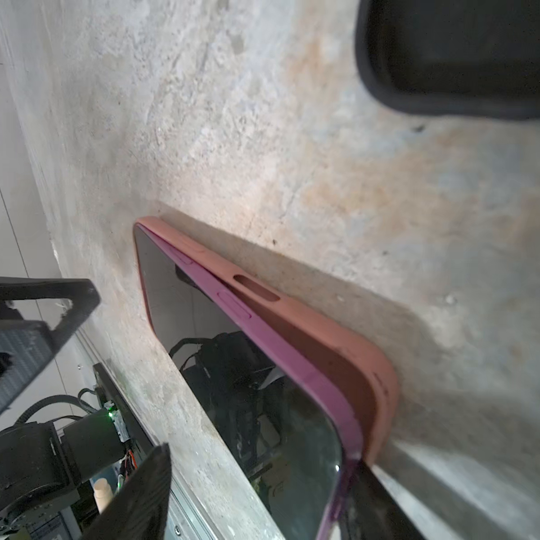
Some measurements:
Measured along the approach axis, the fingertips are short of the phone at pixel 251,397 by 21 mm.
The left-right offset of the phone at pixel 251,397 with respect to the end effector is 3 mm to the right.
